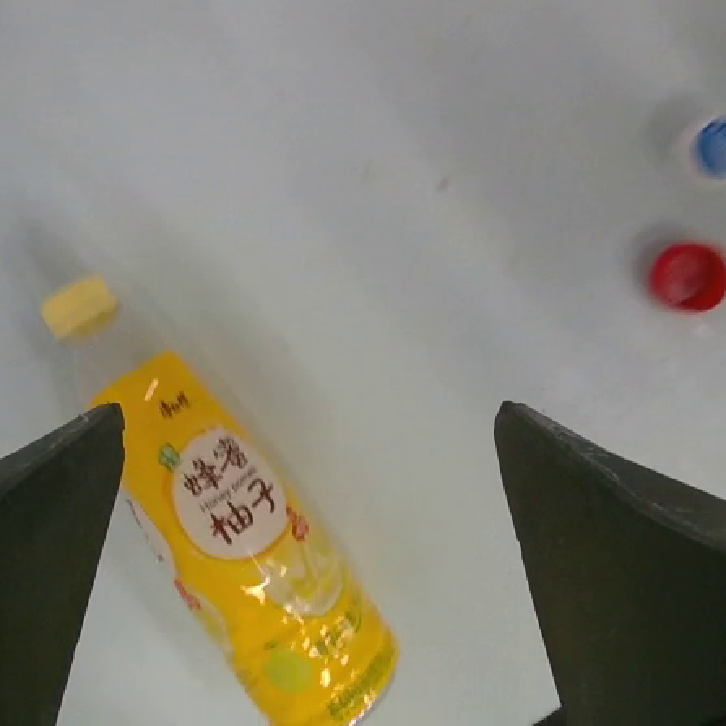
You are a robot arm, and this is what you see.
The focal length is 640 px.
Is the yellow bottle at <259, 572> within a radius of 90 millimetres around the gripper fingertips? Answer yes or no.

No

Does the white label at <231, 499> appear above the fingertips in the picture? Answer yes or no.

No

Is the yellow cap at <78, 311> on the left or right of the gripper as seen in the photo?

Left

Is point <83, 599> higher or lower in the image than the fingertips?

Lower

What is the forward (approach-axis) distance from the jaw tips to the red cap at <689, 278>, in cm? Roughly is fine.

12 centimetres

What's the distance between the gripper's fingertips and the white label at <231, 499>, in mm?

119 millimetres

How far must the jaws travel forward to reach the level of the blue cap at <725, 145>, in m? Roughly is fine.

0.15 metres

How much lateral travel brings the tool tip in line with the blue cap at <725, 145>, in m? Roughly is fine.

0.18 metres to the right

